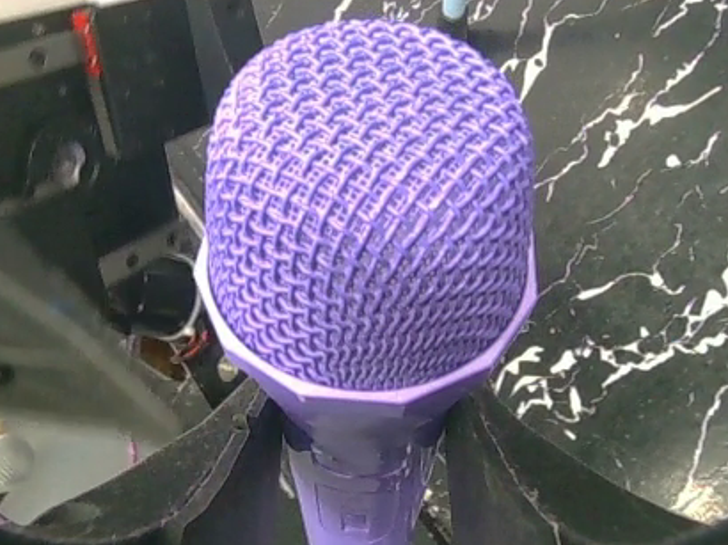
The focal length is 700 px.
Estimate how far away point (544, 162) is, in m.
0.375
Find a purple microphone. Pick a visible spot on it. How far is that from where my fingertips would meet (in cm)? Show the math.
Where the fingertips would meet: pixel (366, 385), depth: about 14.9 cm
Purple microphone: pixel (366, 260), depth: about 7.5 cm
Ahead = object depth - fingertip depth = 7.5 - 14.9 = -7.4 cm
Right of the fingertips: about 0.1 cm
Down from the fingertips: about -2.3 cm
Total distance = sqrt(ahead^2 + right^2 + down^2) = sqrt((-7.4)^2 + 0.1^2 + (-2.3)^2) = 7.7 cm
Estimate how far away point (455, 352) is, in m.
0.086
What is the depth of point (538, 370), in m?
0.361
